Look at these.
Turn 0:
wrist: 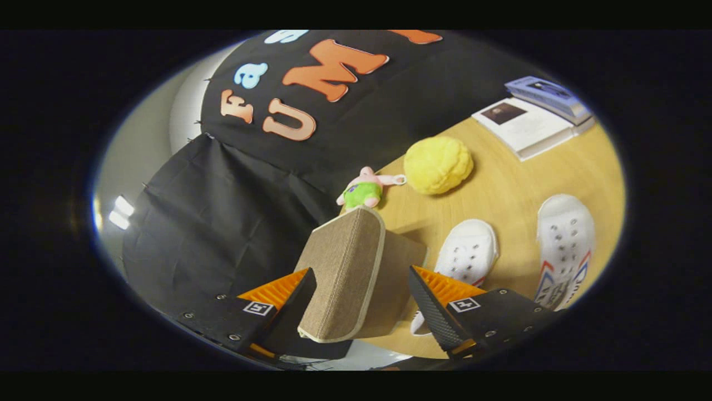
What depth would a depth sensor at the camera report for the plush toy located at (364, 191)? About 55 centimeters.
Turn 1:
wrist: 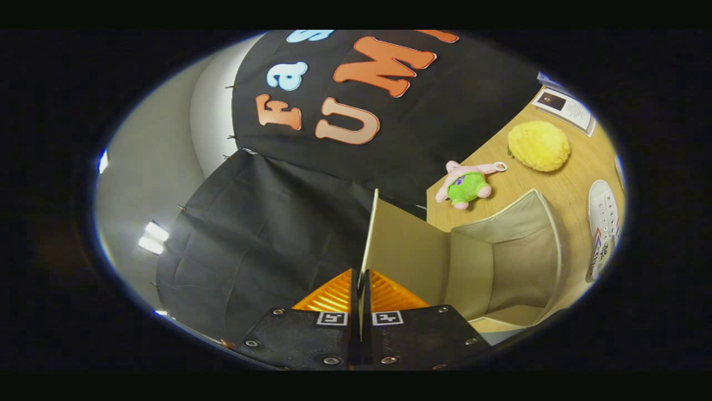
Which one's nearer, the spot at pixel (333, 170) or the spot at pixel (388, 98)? The spot at pixel (388, 98).
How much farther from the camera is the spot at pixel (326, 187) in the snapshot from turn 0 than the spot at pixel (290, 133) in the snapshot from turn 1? 31 centimeters.
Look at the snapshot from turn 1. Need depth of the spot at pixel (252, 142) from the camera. About 87 centimeters.
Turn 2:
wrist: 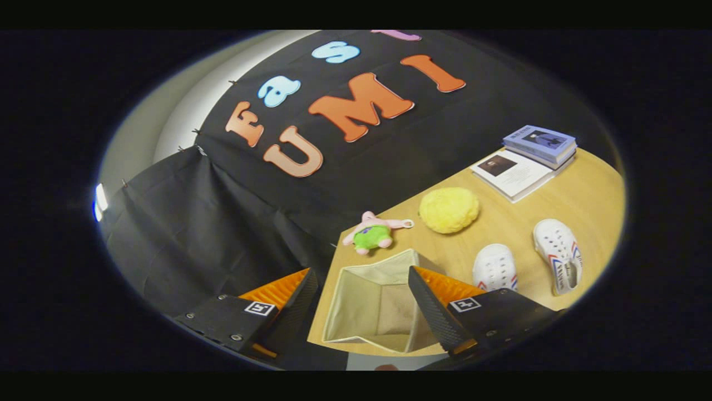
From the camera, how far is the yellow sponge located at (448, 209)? About 41 centimeters.
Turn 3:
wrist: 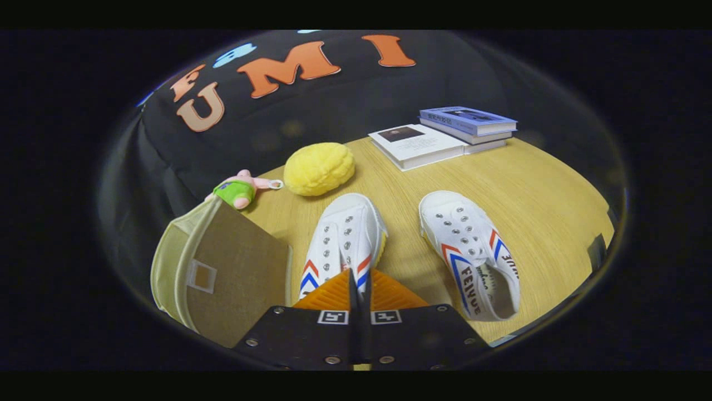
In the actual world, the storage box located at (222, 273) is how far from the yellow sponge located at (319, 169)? About 26 centimeters.
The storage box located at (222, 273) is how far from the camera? About 13 centimeters.
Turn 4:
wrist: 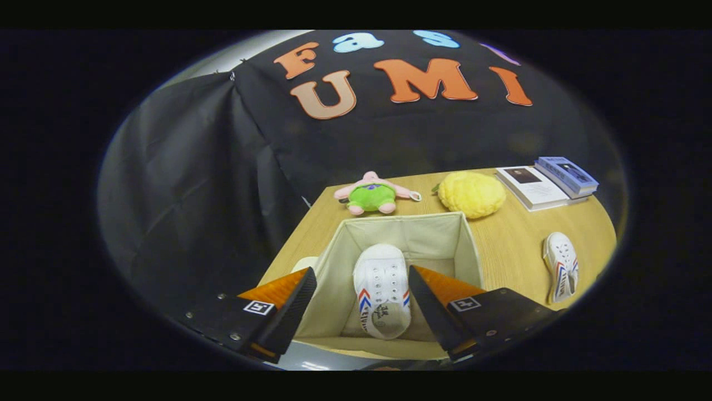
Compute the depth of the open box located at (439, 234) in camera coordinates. About 27 centimeters.
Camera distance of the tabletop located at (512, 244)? About 30 centimeters.
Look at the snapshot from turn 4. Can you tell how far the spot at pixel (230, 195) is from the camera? About 63 centimeters.
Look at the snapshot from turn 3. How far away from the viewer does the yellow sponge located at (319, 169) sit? About 32 centimeters.
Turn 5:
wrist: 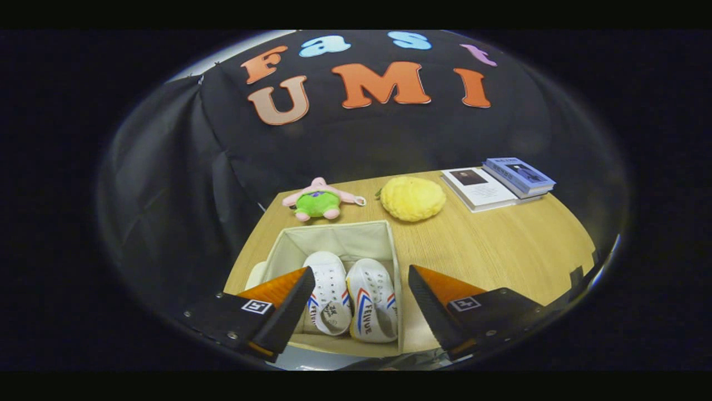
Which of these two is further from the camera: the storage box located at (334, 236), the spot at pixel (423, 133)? The spot at pixel (423, 133).
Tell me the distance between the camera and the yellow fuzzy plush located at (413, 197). About 42 centimeters.
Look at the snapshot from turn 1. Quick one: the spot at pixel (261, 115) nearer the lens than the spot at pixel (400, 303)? No.
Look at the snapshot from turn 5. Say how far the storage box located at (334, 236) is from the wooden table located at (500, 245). About 40 centimeters.
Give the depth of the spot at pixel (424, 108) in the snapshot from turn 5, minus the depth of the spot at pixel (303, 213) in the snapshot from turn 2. -36 centimeters.
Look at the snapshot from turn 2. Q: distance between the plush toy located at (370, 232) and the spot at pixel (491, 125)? About 78 centimeters.
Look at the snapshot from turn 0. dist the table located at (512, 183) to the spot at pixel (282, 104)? About 89 centimeters.
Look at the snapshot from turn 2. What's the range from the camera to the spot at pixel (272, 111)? About 65 centimeters.
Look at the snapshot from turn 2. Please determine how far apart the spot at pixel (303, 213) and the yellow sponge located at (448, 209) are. About 79 centimeters.
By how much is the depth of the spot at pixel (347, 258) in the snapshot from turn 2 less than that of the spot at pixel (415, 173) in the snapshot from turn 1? 16 centimeters.
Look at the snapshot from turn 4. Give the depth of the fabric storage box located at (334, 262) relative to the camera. About 25 centimeters.
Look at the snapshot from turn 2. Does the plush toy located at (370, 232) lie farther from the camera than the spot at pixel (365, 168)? No.
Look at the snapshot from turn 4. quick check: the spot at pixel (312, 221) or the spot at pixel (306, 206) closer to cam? The spot at pixel (312, 221).
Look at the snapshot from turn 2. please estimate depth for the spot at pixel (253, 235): About 82 centimeters.
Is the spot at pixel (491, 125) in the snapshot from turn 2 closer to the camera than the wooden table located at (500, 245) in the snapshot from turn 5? No.
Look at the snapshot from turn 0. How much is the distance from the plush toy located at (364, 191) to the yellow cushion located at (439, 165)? About 27 centimeters.
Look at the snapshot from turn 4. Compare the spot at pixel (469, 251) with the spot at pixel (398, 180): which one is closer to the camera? The spot at pixel (469, 251).
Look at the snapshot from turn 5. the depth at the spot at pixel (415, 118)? About 66 centimeters.
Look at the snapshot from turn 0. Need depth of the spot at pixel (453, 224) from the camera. About 32 centimeters.
